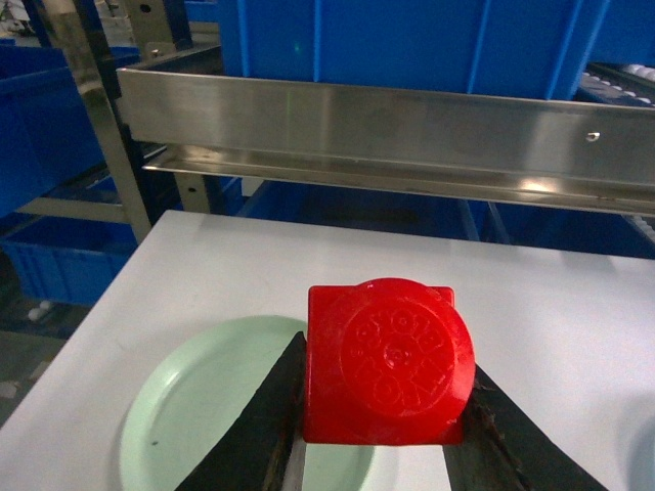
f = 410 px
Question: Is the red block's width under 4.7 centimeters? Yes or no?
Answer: Yes

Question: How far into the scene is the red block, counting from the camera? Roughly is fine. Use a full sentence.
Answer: The red block is at a depth of 7 centimeters.

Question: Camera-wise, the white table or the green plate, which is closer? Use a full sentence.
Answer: Out of the white table and the green plate, closest to the camera is the green plate.

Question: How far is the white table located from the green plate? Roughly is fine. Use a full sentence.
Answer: distance from the white table to the green plate is roughly 17 centimeters

